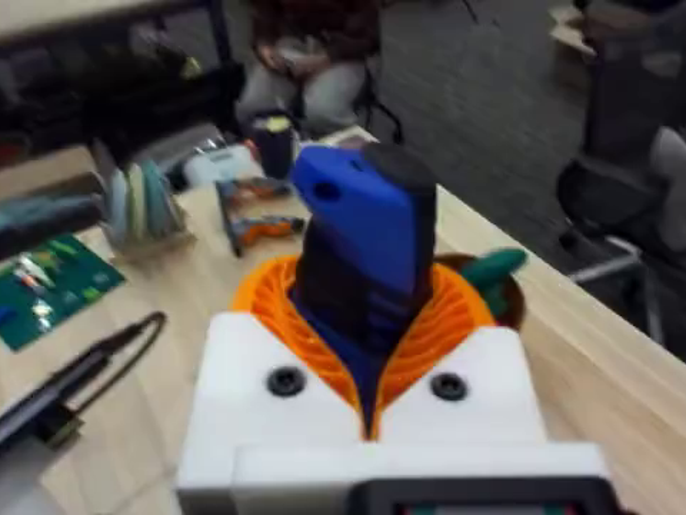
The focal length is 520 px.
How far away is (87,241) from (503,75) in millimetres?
2993

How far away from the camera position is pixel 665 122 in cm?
147.0

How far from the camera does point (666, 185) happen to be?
52.33 inches

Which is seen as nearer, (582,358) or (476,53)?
(582,358)

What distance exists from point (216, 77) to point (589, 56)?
206.6 cm

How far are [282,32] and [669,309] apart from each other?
5.986ft

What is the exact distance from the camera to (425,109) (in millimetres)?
2965

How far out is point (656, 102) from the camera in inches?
56.12

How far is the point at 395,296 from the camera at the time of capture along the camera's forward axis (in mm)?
160

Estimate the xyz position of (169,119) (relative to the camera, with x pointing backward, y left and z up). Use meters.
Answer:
(-2.226, 0.733, 0.585)

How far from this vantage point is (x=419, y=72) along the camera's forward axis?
330.0 cm

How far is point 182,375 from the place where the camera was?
63.4 cm

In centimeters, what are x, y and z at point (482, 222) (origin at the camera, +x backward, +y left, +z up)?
(-81.9, -22.0, 5.6)

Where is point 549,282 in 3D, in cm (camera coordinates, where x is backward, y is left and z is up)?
(-72.3, -28.9, -3.5)

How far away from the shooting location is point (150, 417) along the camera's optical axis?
597 mm

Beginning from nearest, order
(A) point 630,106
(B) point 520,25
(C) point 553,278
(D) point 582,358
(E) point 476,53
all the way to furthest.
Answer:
(D) point 582,358, (C) point 553,278, (A) point 630,106, (E) point 476,53, (B) point 520,25

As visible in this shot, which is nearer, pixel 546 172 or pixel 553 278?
pixel 553 278

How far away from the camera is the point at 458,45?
3589 millimetres

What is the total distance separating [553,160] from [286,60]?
139.8 cm

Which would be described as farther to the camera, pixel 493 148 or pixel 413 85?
pixel 413 85

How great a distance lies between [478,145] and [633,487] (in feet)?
7.672

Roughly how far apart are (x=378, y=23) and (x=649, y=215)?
1.300 m

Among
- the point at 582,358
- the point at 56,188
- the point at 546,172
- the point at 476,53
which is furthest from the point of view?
the point at 476,53
